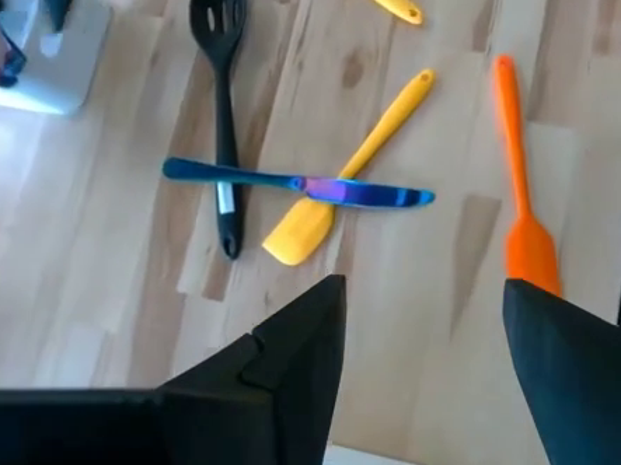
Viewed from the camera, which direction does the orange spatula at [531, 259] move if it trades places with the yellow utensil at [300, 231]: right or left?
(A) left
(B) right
(A)
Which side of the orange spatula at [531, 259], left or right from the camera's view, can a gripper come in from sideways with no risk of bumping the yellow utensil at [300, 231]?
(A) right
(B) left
(A)
